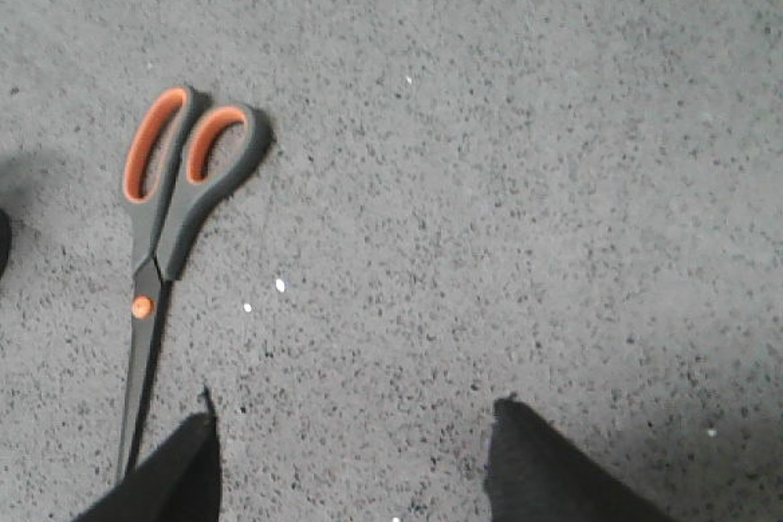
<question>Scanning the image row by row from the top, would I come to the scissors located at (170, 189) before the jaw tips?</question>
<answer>Yes.</answer>
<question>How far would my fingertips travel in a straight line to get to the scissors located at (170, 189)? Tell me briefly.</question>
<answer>Something like 24.1 cm.</answer>
